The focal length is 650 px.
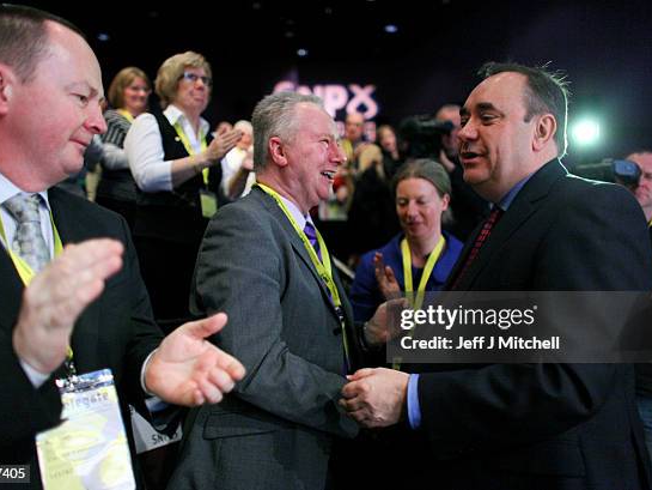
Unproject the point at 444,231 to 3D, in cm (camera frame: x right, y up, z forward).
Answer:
(62, 7, 343)

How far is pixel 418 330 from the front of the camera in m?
1.96

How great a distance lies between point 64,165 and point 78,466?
587 mm

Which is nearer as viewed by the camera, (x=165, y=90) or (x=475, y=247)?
(x=475, y=247)

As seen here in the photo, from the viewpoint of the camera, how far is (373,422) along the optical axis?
1.69 meters

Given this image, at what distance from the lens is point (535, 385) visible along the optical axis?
147 centimetres

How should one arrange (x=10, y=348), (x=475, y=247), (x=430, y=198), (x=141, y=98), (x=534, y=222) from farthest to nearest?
(x=141, y=98) → (x=430, y=198) → (x=475, y=247) → (x=534, y=222) → (x=10, y=348)

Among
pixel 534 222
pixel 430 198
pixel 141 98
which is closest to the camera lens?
pixel 534 222

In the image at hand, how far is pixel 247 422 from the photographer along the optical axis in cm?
180

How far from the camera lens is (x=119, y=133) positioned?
348 cm

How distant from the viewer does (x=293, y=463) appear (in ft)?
5.97

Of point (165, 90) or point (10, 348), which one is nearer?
point (10, 348)

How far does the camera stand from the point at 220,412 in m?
1.81

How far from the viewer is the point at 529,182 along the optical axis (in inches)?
68.4

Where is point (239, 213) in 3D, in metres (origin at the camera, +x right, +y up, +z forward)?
(-0.25, 0.09, 1.88)

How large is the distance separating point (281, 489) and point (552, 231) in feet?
3.27

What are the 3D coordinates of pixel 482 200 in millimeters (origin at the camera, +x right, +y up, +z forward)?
(883, 249, 3666)

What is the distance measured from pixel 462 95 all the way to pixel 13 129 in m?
7.30

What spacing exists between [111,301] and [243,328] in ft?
1.32

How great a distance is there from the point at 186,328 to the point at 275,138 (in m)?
1.07

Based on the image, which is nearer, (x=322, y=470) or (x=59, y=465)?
(x=59, y=465)

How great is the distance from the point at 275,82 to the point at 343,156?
10374 mm

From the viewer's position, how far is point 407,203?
3166mm
